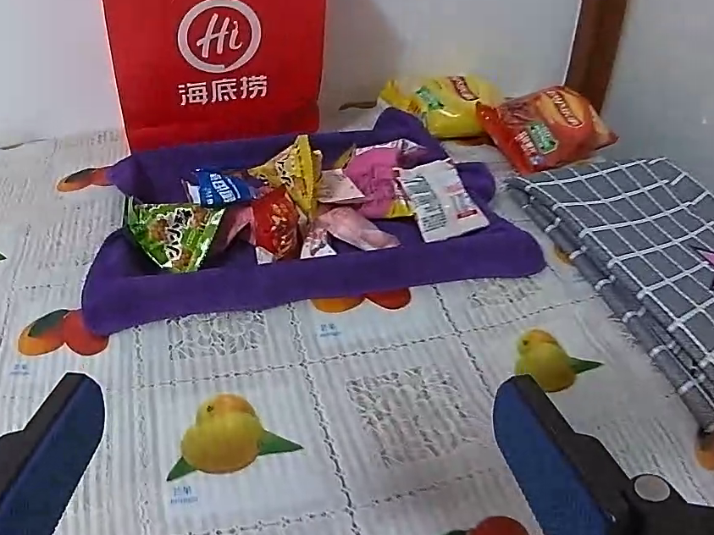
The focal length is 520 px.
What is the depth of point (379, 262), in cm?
41.2
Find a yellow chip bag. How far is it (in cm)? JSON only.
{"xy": [441, 101], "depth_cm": 61.9}
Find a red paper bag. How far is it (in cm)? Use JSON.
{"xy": [215, 2], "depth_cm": 46.8}
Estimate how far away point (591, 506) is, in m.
0.066
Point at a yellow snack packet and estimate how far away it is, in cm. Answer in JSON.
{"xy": [296, 170], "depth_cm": 42.7}
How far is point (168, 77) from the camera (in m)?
0.515
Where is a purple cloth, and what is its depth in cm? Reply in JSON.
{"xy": [126, 292], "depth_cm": 38.1}
